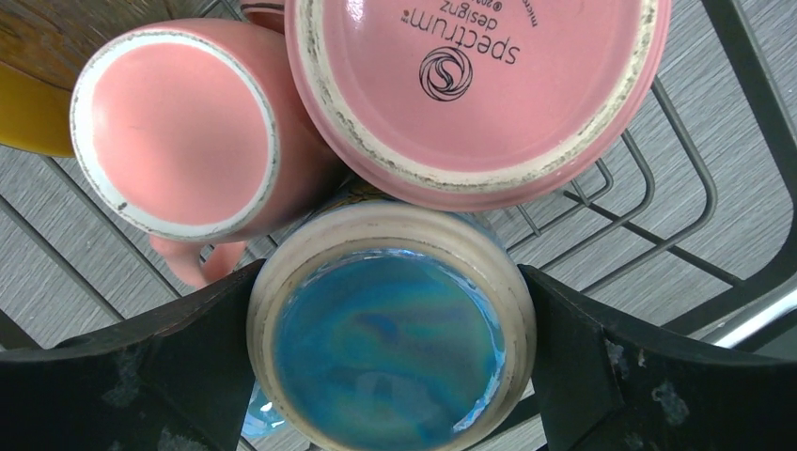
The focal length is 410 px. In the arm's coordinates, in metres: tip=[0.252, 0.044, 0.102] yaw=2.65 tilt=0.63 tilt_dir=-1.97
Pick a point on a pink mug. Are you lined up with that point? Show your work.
Pink mug: at (209, 160)
Where the gripper would land, going straight down: (392, 272)
Gap right in the picture ≈ -0.047 m
Gap up in the picture ≈ 0.044 m
Picture right, in the arm's axes = (cos(yaw), sin(yaw)) = (cos(2.65), sin(2.65)) = (-0.882, 0.472)
Picture up, in the arm's axes = (-sin(yaw), cos(yaw)) = (-0.472, -0.882)
Move = gap right · picture right + gap up · picture up = -0.047 · (-0.882, 0.472) + 0.044 · (-0.472, -0.882) = (0.021, -0.061) m
New position = tip + move = (0.252, 0.044) + (0.021, -0.061) = (0.273, -0.017) m
Distance to move = √(0.021² + (-0.061)²) = 0.065 m
Lined up (within 0.02 m)? 0.065 ≥ 0.02, so no
